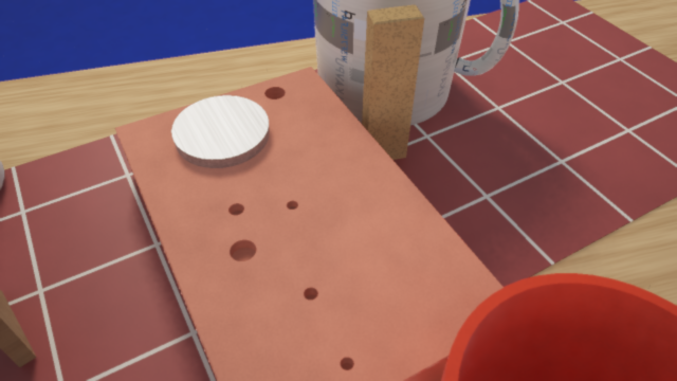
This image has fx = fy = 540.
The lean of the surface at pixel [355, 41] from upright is 1 deg.
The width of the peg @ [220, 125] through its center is 2.0 inches.
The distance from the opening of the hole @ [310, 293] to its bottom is 0.2 inches.
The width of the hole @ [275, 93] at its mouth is 0.5 inches.
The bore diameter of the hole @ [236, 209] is 0.3 inches.
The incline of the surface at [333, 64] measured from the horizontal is 88 deg.
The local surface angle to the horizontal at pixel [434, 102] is 88 deg.
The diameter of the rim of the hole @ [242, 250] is 0.5 inches.
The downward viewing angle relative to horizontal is 48 deg.
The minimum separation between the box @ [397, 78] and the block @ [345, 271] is 0.2 inches.
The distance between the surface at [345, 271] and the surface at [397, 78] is 4.4 inches.
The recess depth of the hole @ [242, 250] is 0.2 inches.
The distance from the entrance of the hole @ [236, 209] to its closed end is 0.2 inches.
